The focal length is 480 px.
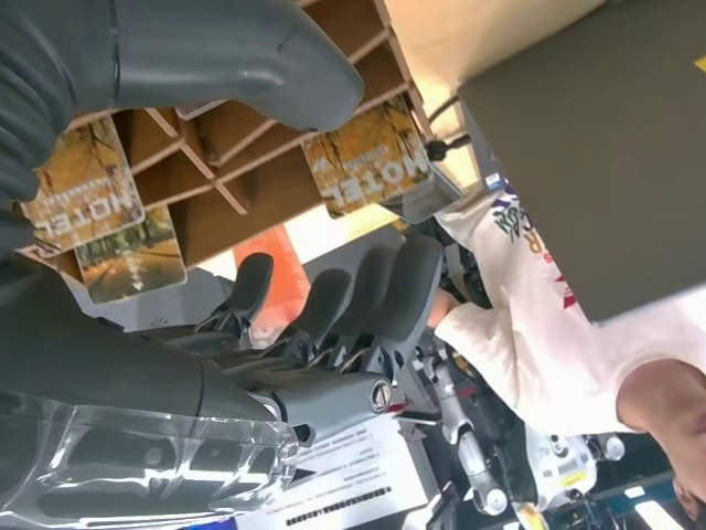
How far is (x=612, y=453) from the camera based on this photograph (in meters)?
1.960

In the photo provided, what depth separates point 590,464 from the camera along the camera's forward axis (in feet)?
6.128

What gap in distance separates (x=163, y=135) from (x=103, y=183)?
1.38 inches

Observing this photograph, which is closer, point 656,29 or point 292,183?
point 292,183

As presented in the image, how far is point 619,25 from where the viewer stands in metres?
0.374

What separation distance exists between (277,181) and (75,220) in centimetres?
9.4

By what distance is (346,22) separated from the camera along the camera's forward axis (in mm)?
201

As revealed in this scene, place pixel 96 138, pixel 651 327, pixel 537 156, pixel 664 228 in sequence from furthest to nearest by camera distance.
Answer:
pixel 651 327 → pixel 537 156 → pixel 664 228 → pixel 96 138

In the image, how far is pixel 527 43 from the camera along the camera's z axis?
0.399 m

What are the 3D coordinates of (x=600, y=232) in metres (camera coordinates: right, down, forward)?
(0.152, -0.020, 0.291)

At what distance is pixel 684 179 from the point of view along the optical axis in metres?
0.284

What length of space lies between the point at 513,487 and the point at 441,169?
171.2cm

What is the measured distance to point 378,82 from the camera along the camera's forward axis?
0.211 metres

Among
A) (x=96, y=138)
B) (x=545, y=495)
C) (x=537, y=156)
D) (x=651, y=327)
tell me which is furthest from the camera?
(x=545, y=495)

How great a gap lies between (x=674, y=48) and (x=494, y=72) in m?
0.130

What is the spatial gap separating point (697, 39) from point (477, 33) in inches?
6.01

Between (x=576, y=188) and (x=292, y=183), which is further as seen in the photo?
(x=576, y=188)

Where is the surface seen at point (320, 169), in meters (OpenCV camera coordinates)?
(-0.016, -0.047, 0.233)

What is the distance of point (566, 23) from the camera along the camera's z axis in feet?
1.283

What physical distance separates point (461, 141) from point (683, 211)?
248 millimetres

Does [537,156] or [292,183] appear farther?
[537,156]

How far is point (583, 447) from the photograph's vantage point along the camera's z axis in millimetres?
1877

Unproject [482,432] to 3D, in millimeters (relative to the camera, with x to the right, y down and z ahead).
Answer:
(531, 686, 1933)
